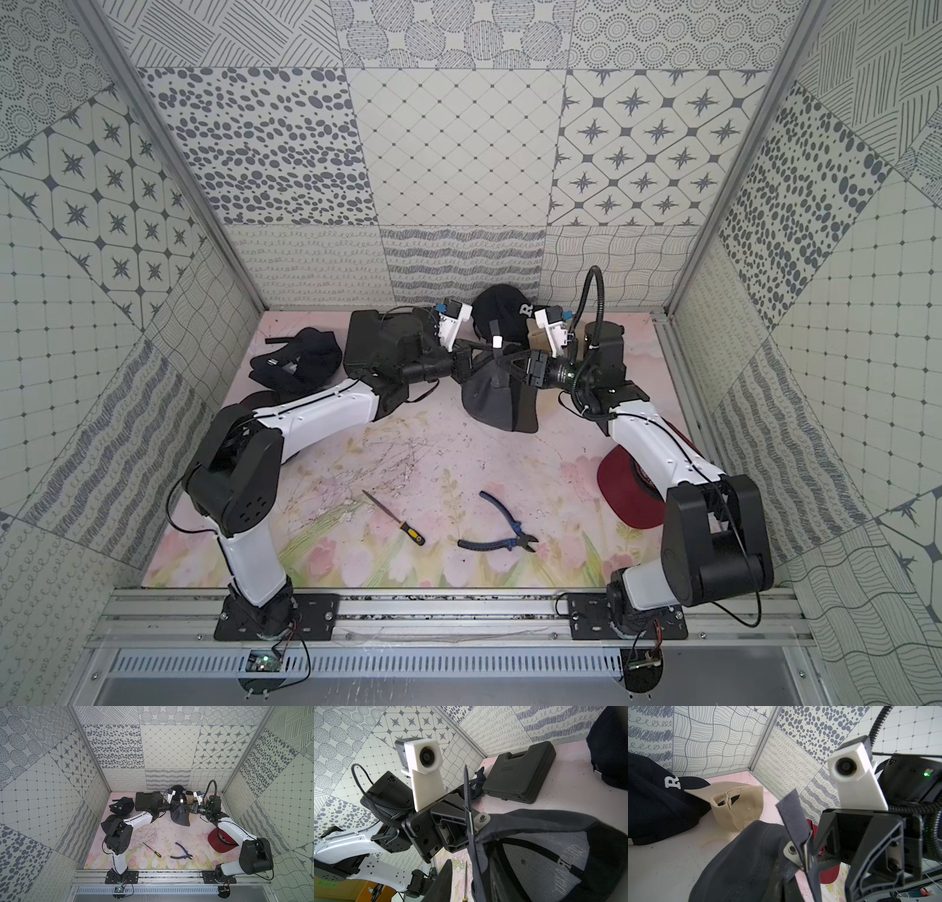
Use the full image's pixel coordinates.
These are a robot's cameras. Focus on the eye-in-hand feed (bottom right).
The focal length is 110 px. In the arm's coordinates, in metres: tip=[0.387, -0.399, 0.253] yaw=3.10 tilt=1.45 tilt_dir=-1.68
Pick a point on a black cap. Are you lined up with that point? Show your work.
Black cap: at (653, 799)
Going straight down, the gripper lands at: (782, 863)
Gap right in the picture ≈ -0.209 m
Gap up in the picture ≈ 0.129 m
Picture right, in the arm's axes = (cos(yaw), sin(yaw)) = (cos(3.10), sin(3.10)) = (-0.999, 0.042)
Picture up, in the arm's axes = (-sin(yaw), cos(yaw)) = (-0.042, -0.999)
Move = gap right · picture right + gap up · picture up = -0.209 · (-0.999, 0.042) + 0.129 · (-0.042, -0.999) = (0.203, -0.138) m
Goal = tip + move = (0.387, -0.399) + (0.203, -0.138) = (0.590, -0.537) m
Distance to move = √(0.203² + (-0.138)²) = 0.245 m
Lined up (within 0.02 m)? 0.245 ≥ 0.02, so no
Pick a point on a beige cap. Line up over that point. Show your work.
Beige cap: at (738, 802)
Going straight down, the gripper lands at: (782, 863)
Gap right in the picture ≈ -0.072 m
Gap up in the picture ≈ 0.262 m
Picture right, in the arm's axes = (cos(yaw), sin(yaw)) = (cos(3.10), sin(3.10)) = (-0.999, 0.042)
Picture up, in the arm's axes = (-sin(yaw), cos(yaw)) = (-0.042, -0.999)
Move = gap right · picture right + gap up · picture up = -0.072 · (-0.999, 0.042) + 0.262 · (-0.042, -0.999) = (0.061, -0.265) m
Goal = tip + move = (0.387, -0.399) + (0.061, -0.265) = (0.448, -0.664) m
Distance to move = √(0.061² + (-0.265)²) = 0.272 m
Lined up before the move (within 0.02 m)? 0.272 ≥ 0.02, so no
